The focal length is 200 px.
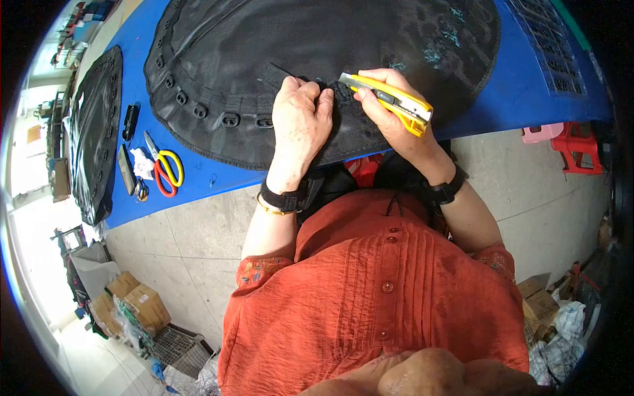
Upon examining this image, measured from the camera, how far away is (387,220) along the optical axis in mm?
323

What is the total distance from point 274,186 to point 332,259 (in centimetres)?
12.6

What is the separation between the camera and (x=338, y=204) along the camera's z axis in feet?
1.36

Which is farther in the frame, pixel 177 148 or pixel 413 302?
pixel 177 148

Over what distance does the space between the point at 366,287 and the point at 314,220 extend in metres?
0.25

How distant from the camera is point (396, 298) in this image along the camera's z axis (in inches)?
7.44

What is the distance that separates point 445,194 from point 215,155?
0.40 metres

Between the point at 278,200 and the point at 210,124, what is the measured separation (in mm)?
216

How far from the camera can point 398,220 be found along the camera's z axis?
31.4 centimetres

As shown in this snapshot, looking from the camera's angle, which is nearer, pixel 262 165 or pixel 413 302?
pixel 413 302

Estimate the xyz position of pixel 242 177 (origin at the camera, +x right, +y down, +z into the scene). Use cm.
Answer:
(-13.7, -2.9, 36.4)

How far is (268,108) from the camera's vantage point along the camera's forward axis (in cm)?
31.1

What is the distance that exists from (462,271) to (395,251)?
0.09m

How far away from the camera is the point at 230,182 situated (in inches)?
14.78

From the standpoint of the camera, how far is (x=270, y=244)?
0.32 m

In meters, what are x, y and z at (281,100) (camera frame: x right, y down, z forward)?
(-0.047, -0.128, 0.258)

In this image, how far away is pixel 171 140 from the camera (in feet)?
1.19

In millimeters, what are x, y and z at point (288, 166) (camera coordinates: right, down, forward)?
(-35, -34, 259)

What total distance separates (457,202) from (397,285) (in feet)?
0.52

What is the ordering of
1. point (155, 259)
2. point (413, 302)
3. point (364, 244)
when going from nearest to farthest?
1. point (413, 302)
2. point (364, 244)
3. point (155, 259)

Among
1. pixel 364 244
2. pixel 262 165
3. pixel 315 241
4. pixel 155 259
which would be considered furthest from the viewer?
pixel 155 259

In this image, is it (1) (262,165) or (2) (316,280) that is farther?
(1) (262,165)

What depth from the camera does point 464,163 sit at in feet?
2.90
